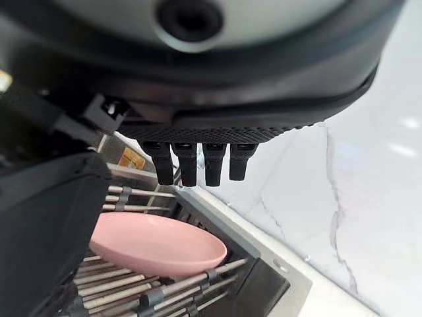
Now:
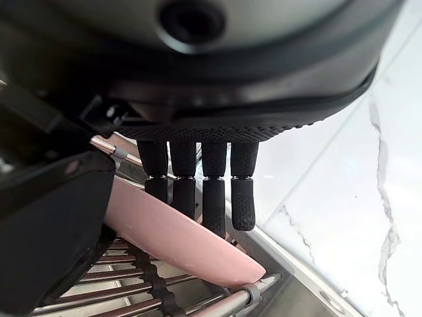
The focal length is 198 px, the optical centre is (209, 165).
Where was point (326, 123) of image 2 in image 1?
hidden
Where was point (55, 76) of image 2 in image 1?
on the gripper
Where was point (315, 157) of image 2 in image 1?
[280, 154]
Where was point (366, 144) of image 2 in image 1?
[317, 139]
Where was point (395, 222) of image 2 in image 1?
[340, 201]
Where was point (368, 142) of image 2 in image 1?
[319, 138]
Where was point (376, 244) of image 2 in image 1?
[327, 219]
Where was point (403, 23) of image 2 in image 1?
hidden
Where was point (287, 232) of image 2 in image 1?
[263, 217]
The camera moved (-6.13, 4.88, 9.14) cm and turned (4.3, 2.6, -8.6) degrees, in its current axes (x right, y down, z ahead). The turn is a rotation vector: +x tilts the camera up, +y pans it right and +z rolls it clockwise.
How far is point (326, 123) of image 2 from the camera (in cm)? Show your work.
In image 1: hidden, so can't triangulate
Depth by eye ~ 39.7 cm
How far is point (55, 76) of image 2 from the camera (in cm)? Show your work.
In image 1: it moves with the camera, so can't triangulate
Depth by eye ~ 4.8 cm
